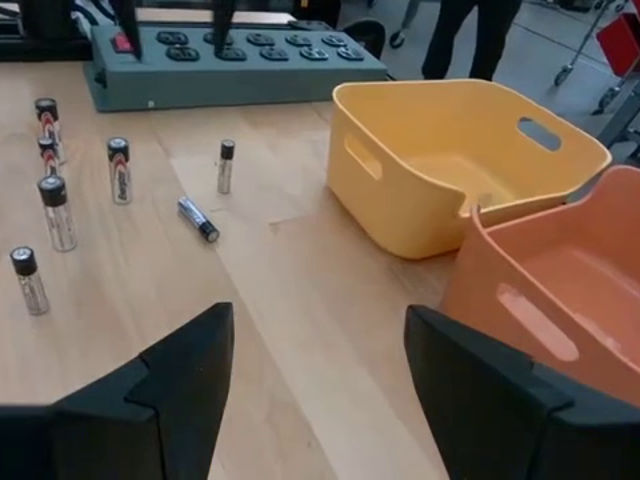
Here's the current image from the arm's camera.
- how far away is the spot at (615, 92) from the camera in this shot
Use centimeters. Answer in JSON.
- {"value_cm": 329.8}
- How far away from the viewer does the spot at (418, 52) sit in centimeters? Answer in JSON.
- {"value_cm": 332.9}
- Is it the case that the spot at (478, 235) is closer to the camera than the spot at (410, 55)? Answer in JSON.
- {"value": true}
- Say whether the spot at (112, 72) is located less than 70 cm from the camera that shot this. Answer in JSON.
- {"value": true}
- Depth check: is the spot at (488, 324) in front of the spot at (228, 215) from the camera's point of view? Answer in JSON.
- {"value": true}
